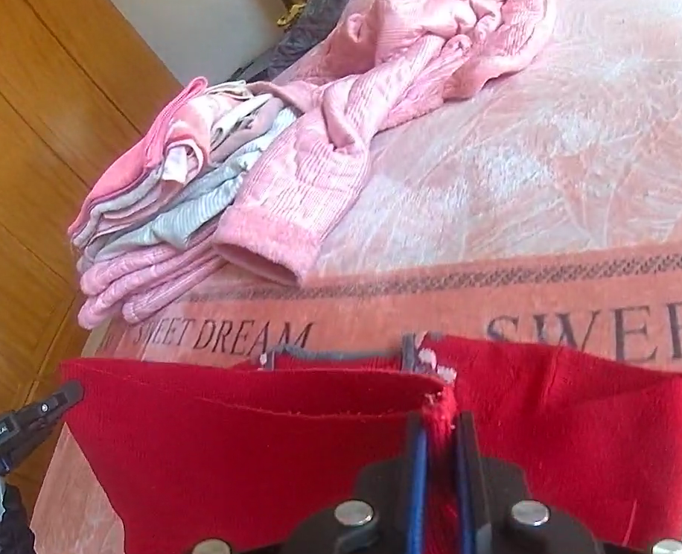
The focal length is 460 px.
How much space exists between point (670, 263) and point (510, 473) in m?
0.257

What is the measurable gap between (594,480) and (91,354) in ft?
5.468

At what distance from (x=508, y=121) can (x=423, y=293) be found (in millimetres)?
246

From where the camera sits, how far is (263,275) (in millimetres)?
534

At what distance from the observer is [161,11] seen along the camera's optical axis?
1802 millimetres

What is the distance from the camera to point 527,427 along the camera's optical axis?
9.27 inches

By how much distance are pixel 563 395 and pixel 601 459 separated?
0.164 feet

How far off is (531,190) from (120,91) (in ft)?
7.234

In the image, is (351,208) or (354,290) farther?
(351,208)

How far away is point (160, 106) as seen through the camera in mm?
2132

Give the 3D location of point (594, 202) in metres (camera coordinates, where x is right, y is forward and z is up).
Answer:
(0.206, 0.334, 0.066)

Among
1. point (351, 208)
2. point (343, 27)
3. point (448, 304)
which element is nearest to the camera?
point (448, 304)

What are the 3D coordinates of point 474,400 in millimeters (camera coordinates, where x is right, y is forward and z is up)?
(85, 280, -81)

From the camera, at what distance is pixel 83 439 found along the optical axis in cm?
31.5

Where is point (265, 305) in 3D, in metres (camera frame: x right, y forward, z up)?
(-0.088, 0.524, -0.032)

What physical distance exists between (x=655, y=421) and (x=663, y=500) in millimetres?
43

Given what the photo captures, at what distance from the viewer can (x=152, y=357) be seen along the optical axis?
24.84 inches

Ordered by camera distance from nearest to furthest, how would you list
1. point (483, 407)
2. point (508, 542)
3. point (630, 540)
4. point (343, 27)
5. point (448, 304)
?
point (508, 542)
point (630, 540)
point (483, 407)
point (448, 304)
point (343, 27)

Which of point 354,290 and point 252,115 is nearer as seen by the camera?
point 354,290

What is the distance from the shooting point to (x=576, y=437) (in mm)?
208

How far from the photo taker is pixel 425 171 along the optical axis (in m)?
0.503

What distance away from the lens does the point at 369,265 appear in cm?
45.1

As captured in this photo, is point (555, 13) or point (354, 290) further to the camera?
point (555, 13)
